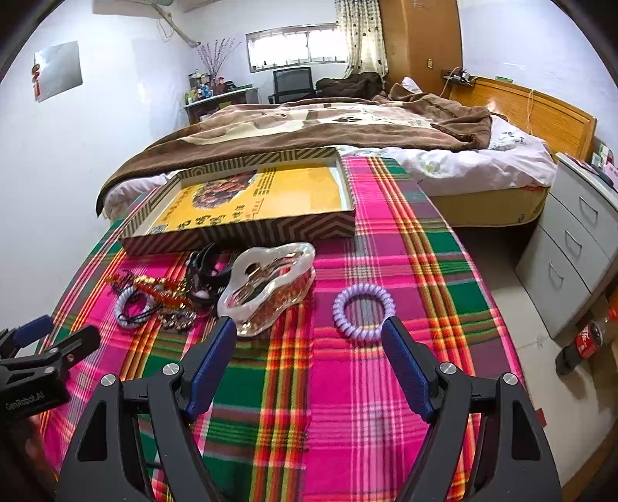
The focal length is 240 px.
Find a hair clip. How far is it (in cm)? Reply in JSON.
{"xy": [271, 279], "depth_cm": 18.4}
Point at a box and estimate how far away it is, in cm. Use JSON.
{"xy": [314, 227], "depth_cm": 24.7}
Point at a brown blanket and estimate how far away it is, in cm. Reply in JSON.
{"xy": [415, 121], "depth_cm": 99.3}
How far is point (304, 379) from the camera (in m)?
0.150
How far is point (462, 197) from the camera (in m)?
0.608
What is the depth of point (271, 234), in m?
0.253
